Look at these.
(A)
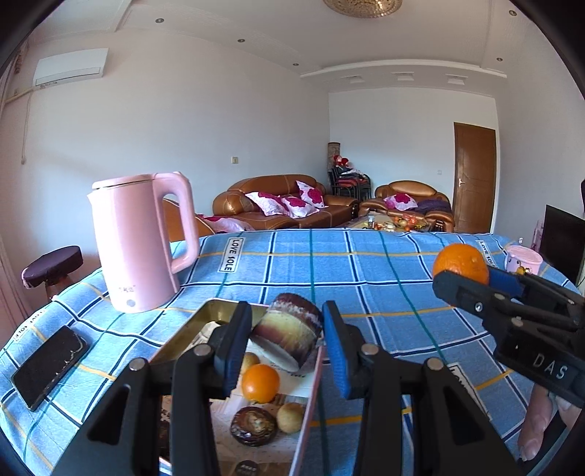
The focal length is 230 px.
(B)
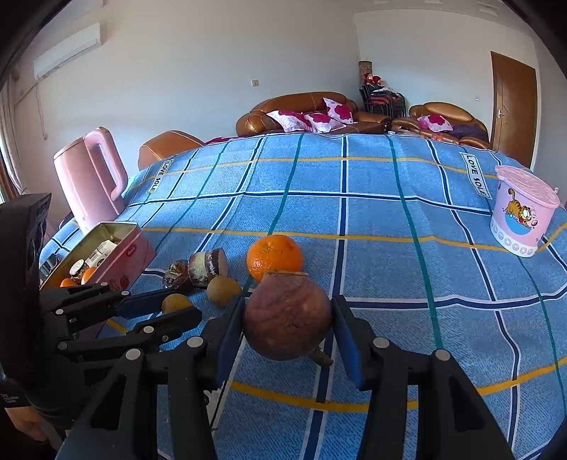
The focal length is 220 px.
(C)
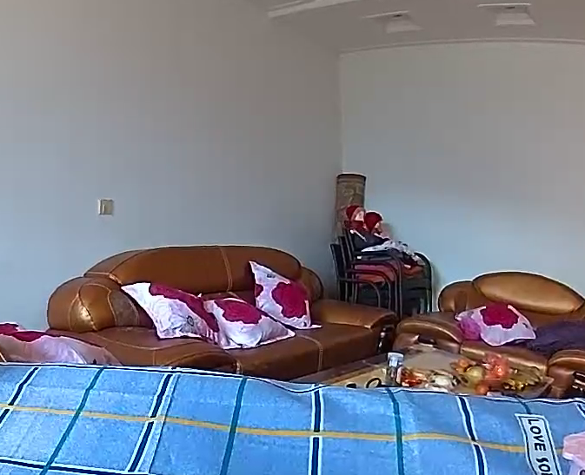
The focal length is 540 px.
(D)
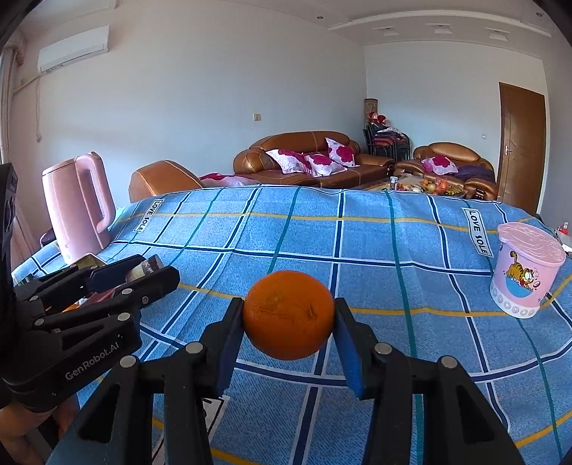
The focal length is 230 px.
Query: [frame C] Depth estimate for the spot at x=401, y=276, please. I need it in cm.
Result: 403
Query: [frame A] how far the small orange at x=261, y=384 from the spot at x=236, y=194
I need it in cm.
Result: 244
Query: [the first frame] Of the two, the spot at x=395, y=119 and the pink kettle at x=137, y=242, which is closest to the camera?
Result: pink kettle at x=137, y=242
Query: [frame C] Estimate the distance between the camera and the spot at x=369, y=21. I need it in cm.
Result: 416
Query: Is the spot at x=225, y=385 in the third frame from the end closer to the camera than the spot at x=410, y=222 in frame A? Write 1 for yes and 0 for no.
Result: 1
